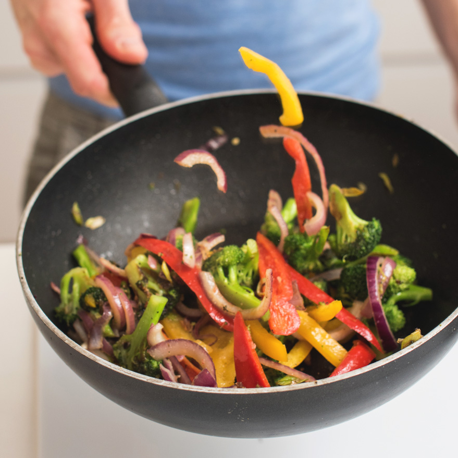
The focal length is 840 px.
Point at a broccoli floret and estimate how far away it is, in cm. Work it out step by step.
Pixel: (138, 339)
Edge pixels: (126, 368), (158, 296)
Apparent size = sqrt((158 - 126)**2 + (368 - 296)**2) = 79 px
Actual size ~ 4.5 cm
Depth = focal length * actual size / apparent size = 840 * 4.5 / 79 = 47.8 cm
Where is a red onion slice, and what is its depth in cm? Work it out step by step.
Pixel: (376, 293)
Edge pixels: (376, 256), (386, 351)
Apparent size = sqrt((386 - 376)**2 + (351 - 256)**2) = 96 px
Actual size ~ 5.7 cm
Depth = focal length * actual size / apparent size = 840 * 5.7 / 96 = 49.9 cm
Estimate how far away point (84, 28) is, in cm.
59.2
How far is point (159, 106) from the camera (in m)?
0.574
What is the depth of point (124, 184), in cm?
59.4
